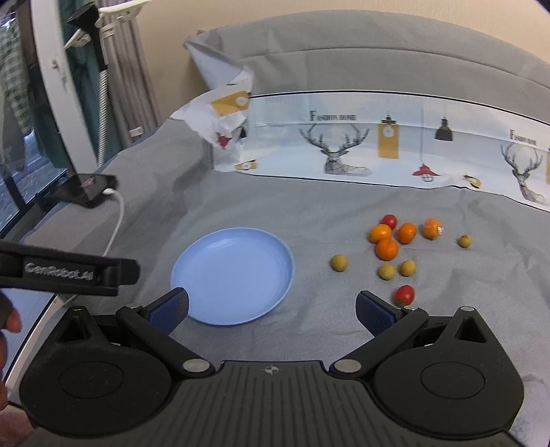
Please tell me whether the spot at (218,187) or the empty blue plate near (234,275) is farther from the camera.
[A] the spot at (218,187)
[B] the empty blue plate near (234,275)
[A]
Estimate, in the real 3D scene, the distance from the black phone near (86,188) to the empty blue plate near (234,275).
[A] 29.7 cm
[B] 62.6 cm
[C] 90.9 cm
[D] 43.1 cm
[A]
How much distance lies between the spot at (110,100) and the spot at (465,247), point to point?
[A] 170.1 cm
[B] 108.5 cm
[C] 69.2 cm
[B]
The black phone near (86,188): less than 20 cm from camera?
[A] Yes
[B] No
[B]
